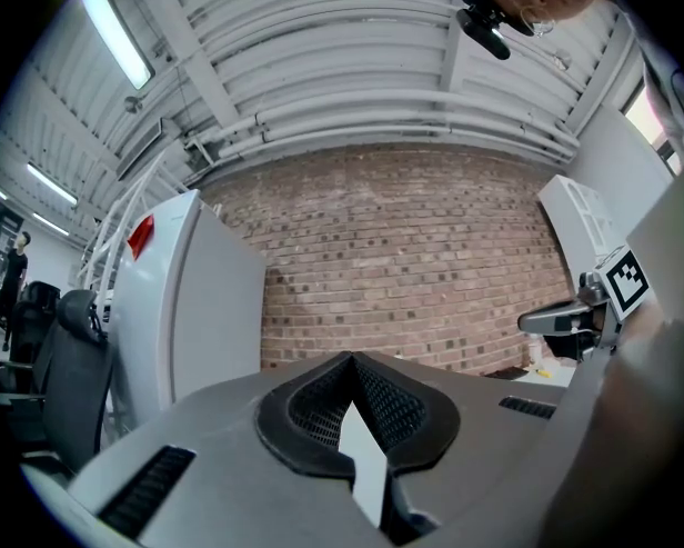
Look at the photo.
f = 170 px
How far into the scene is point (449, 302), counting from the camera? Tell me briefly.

Roughly 30.6 in from the viewpoint.

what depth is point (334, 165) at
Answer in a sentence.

I'd say 45.8 in.

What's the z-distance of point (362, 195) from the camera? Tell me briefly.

About 40.9 in from the camera.

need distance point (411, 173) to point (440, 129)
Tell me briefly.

Around 20.9 in, point to point.

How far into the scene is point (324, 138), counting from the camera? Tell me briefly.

47.4 in from the camera.

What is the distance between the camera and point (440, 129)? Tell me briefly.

Roughly 38.0 in.

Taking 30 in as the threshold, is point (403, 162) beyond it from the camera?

yes

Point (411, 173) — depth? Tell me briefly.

Roughly 41.1 in.

